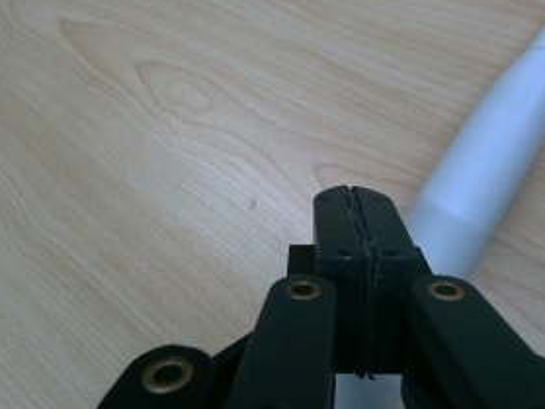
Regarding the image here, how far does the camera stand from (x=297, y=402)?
4.9 centimetres

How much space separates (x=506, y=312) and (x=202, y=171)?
115 millimetres

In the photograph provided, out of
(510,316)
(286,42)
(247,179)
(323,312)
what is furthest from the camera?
(286,42)

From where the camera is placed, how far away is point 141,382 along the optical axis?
0.056m

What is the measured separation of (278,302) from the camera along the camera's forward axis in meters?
0.067

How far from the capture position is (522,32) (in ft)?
0.526

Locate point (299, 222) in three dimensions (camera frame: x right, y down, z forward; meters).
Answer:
(0.010, 0.006, 0.147)

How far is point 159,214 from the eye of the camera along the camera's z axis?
16.0cm

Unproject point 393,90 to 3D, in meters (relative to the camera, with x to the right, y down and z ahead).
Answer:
(0.048, -0.044, 0.162)

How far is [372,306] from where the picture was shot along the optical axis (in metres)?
0.075

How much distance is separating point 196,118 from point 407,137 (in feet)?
0.277

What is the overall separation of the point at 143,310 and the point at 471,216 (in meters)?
0.109

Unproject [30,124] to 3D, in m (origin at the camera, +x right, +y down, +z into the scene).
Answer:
(-0.104, -0.035, 0.193)

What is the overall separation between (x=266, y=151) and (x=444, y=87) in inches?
2.88

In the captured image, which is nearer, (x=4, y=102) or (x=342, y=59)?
(x=342, y=59)

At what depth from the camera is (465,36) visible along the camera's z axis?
0.165 meters

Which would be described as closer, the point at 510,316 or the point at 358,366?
the point at 358,366

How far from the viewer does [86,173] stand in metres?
0.175

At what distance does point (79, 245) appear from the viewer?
0.162 m

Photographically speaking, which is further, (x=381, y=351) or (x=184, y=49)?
(x=184, y=49)

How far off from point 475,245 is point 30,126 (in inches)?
7.29

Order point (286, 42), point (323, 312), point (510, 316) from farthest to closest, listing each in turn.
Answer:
point (286, 42) > point (510, 316) > point (323, 312)

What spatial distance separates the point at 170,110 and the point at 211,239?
0.205 feet
